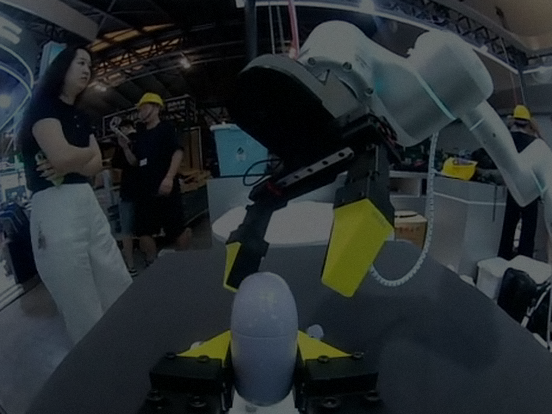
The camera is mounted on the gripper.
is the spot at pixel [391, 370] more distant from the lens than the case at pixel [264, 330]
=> Yep.
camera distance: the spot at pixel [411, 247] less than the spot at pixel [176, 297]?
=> Nope.
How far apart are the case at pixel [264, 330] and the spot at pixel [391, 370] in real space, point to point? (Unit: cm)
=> 23.1
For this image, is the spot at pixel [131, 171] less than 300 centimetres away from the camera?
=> Yep.
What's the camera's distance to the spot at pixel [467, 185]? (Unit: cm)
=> 152.8
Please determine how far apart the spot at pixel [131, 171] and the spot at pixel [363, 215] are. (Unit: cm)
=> 221.8
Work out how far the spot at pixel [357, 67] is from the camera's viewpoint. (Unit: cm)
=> 21.3
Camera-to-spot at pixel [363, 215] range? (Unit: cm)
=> 10.5
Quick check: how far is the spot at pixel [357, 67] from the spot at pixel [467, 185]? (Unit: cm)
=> 192.4
